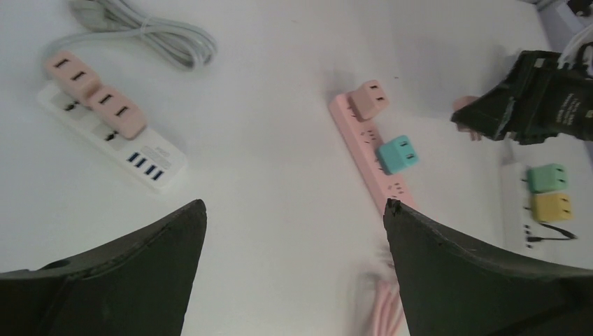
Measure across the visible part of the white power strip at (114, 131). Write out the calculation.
Actual span ≈ 15.8 cm
Edge pixels: (50, 82), (175, 177)
Apparent span = √((175 - 50)² + (177 - 82)²) = 157 px
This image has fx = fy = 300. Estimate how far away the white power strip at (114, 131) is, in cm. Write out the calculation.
Distance = focal length · actual span / apparent span = 300 · 15.8 / 157 = 30.2 cm
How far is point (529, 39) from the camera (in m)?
0.689
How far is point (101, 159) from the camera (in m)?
0.330
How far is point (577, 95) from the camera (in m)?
0.292
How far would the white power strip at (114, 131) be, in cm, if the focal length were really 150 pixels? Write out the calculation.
Distance = focal length · actual span / apparent span = 150 · 15.8 / 157 = 15.1 cm
